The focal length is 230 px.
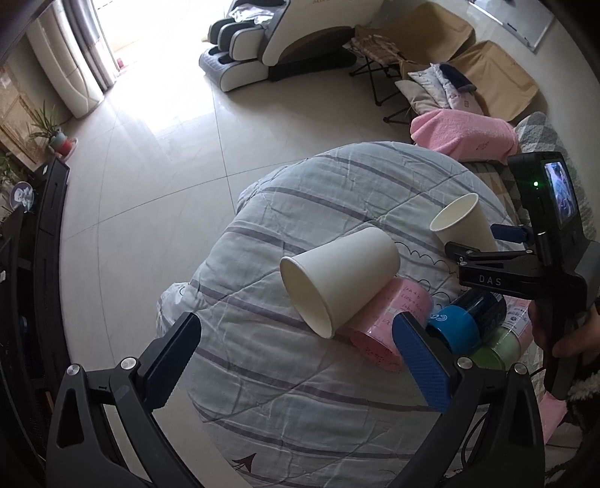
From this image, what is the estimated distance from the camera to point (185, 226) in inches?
38.19

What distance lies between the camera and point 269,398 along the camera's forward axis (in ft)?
0.608

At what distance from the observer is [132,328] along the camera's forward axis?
816 mm

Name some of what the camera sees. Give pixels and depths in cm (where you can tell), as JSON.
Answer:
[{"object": "green container", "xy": [499, 349]}, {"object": "striped quilt", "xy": [300, 394], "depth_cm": 18.8}, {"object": "dark blue-lidded jar", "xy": [469, 319], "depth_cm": 16.7}, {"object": "white paper cup", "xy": [339, 276], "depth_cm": 15.8}, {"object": "pink container", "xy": [386, 323], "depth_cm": 16.0}]

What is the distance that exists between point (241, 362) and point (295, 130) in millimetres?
1244

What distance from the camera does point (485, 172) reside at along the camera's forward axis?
76.1cm

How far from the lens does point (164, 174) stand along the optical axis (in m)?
1.041

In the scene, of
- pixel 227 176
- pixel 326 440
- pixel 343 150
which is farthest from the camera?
pixel 227 176

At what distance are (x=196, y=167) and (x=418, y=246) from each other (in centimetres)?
112.2

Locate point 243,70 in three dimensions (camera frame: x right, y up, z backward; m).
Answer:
(-0.321, 1.113, -1.117)

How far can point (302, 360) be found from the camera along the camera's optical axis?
0.651 feet

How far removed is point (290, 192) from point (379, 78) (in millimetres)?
1826

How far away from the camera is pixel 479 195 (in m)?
0.277

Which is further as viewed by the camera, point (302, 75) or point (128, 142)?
point (302, 75)

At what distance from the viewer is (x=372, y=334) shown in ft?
0.513

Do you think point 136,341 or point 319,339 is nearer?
point 319,339

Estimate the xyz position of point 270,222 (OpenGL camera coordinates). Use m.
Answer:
(-0.025, 0.025, -0.234)

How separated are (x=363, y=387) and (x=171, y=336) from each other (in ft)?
0.641
